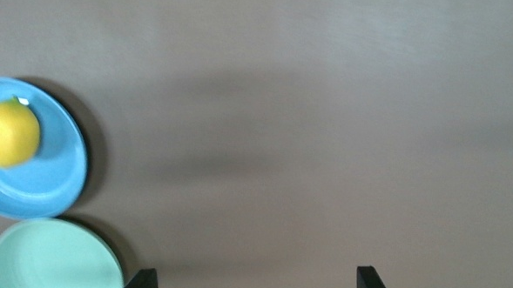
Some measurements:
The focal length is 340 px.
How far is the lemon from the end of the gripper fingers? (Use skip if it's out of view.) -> 39.3 cm
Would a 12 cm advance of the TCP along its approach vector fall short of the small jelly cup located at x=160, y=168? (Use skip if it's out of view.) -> skip
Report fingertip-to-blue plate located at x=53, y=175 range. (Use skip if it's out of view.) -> 41.6 cm
